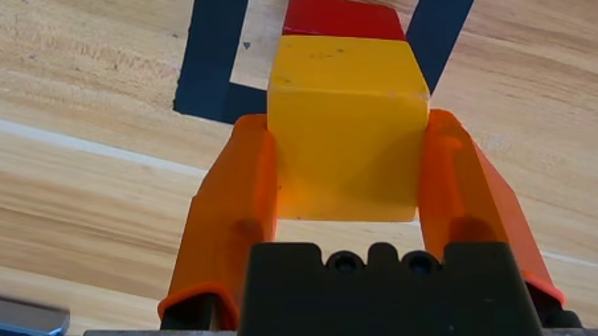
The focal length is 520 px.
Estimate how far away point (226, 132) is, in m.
0.23
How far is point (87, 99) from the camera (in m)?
0.22
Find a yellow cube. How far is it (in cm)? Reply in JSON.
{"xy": [348, 97], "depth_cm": 12.8}
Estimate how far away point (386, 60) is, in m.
0.14
